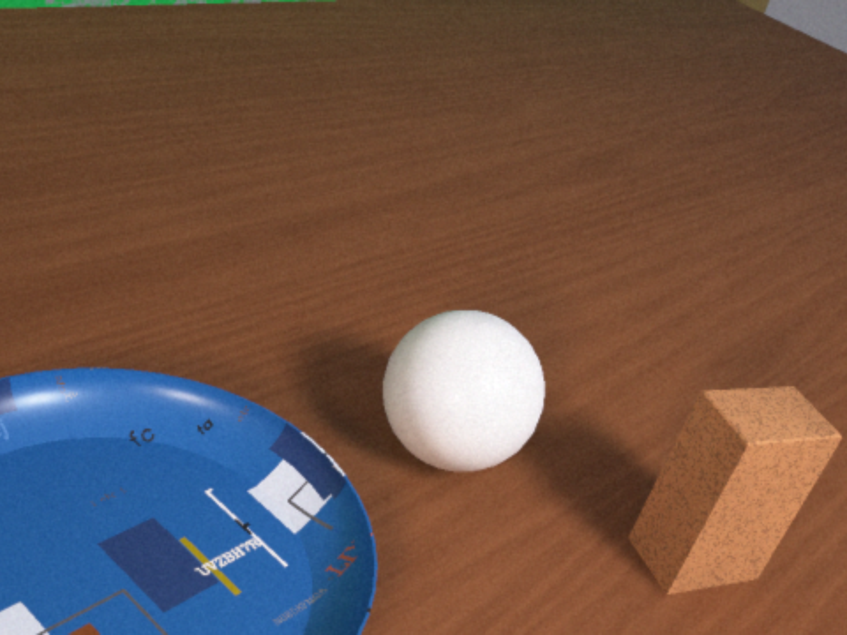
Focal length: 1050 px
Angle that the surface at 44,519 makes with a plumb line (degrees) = 90
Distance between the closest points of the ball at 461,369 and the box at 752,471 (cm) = 5
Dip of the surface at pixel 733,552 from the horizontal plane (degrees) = 90
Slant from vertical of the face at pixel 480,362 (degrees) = 56
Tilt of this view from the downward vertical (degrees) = 58
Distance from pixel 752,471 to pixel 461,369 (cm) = 12
